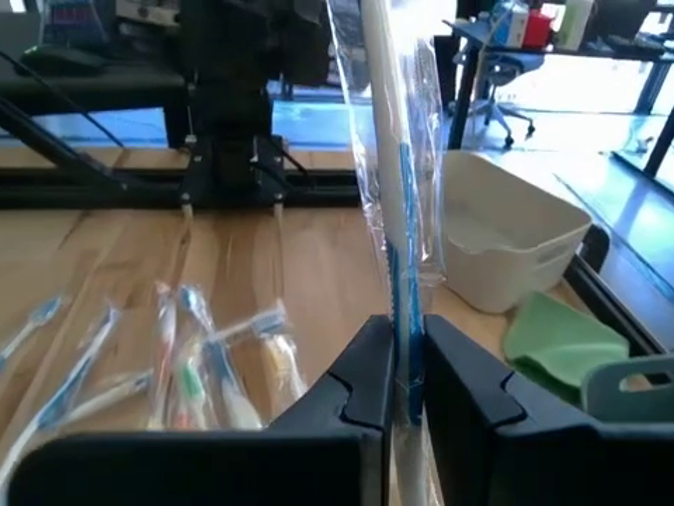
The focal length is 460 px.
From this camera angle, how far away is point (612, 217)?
238.5 centimetres

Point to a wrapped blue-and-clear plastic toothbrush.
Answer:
(392, 183)

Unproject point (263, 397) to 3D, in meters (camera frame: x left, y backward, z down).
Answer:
(0.052, -0.327, 0.102)

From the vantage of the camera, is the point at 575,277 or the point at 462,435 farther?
the point at 575,277

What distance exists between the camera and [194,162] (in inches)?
23.94

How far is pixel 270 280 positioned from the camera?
0.462 meters

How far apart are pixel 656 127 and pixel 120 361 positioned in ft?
14.506

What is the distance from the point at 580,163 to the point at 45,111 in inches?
122.29

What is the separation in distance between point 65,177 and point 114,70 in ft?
1.013

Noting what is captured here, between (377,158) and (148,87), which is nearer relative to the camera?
(377,158)

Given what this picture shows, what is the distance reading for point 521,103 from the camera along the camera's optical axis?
365.0 cm

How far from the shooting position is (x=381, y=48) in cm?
10.0

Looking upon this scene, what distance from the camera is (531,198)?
49.3 cm

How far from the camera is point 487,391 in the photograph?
0.066 meters

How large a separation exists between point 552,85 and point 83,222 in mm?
3943

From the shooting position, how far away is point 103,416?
0.323 m

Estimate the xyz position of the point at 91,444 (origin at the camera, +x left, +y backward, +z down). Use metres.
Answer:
(0.019, -0.036, 0.015)

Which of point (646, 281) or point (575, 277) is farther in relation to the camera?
point (646, 281)
